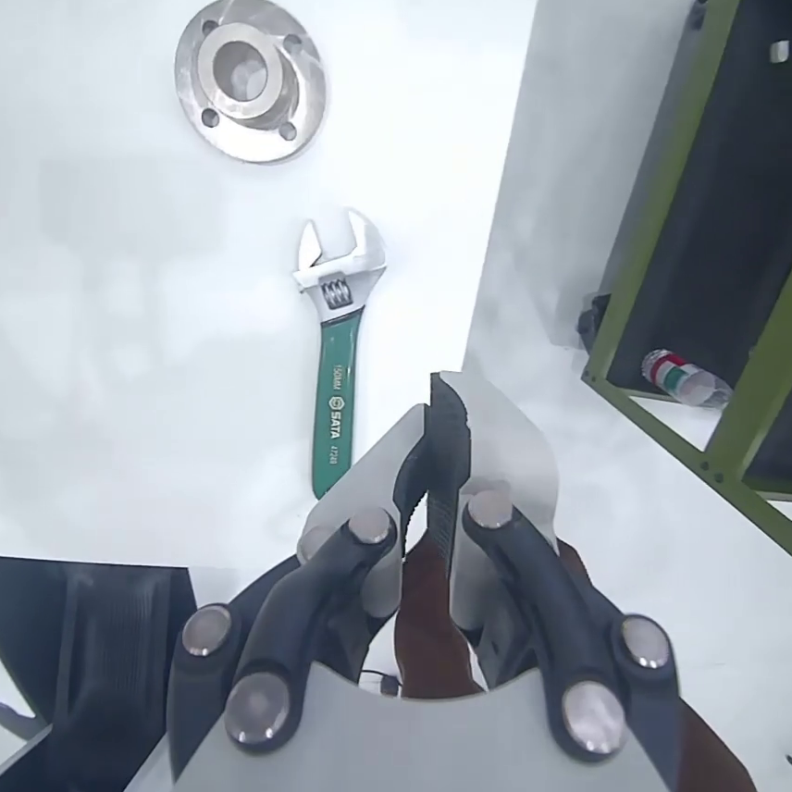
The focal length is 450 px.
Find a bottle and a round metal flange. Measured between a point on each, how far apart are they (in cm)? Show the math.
Bottle: pixel (693, 385), depth ~ 71.3 cm
Round metal flange: pixel (249, 73), depth ~ 16.3 cm
Difference in the image plane ~ 50.5 cm
Depth difference = 71.3 - 16.3 = 55.0 cm
Distance = sqrt(difference in the image plane**2 + depth difference**2) = sqrt(50.5**2 + 55.0**2) = 74.7 cm
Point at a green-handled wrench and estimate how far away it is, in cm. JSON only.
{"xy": [339, 283], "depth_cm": 20.4}
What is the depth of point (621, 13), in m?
0.675
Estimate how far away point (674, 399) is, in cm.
79.9
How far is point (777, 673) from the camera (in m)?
1.549
